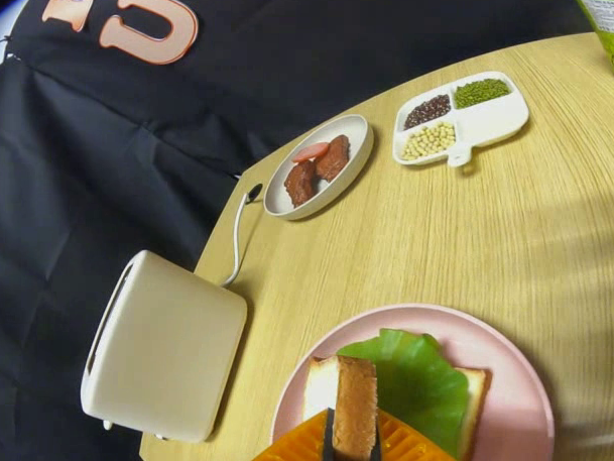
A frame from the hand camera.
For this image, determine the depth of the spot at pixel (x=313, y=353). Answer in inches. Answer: 9.1 in.
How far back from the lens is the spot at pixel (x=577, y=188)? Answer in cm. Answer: 18.2 cm.
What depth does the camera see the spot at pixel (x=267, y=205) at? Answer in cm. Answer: 49.3 cm.
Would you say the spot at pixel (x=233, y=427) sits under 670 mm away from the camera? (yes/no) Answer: Yes.
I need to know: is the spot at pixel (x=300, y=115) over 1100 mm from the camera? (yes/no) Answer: No.
